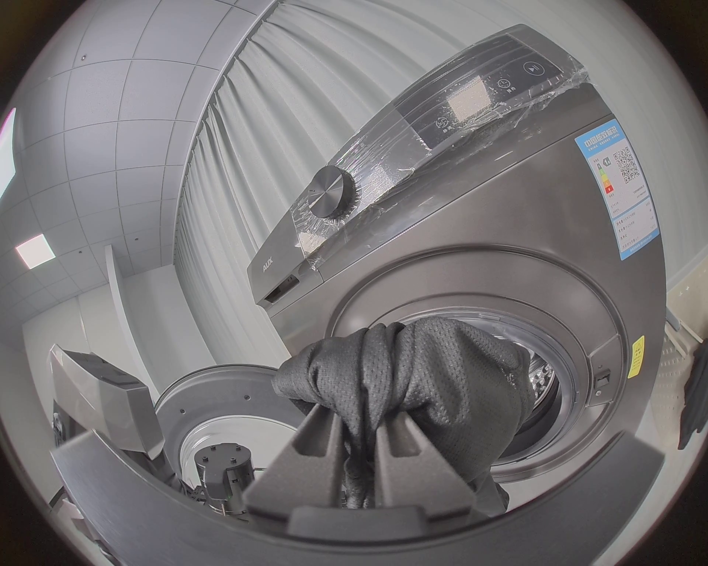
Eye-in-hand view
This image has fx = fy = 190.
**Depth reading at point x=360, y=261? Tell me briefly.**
Relative to the camera, point x=360, y=261 sits at a depth of 22.0 centimetres.

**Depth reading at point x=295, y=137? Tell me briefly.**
Relative to the camera, point x=295, y=137 sits at a depth of 81.6 centimetres.

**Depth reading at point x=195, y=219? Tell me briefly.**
Relative to the camera, point x=195, y=219 sits at a depth of 182.4 centimetres.

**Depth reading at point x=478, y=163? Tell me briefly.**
Relative to the camera, point x=478, y=163 sits at a depth of 12.5 centimetres.

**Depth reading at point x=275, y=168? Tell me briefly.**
Relative to the camera, point x=275, y=168 sits at a depth of 92.2 centimetres.

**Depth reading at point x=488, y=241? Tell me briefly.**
Relative to the camera, point x=488, y=241 sits at a depth of 14.5 centimetres.

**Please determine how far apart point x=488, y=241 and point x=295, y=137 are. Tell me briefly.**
Taking depth into account, point x=488, y=241 and point x=295, y=137 are 106.5 centimetres apart.

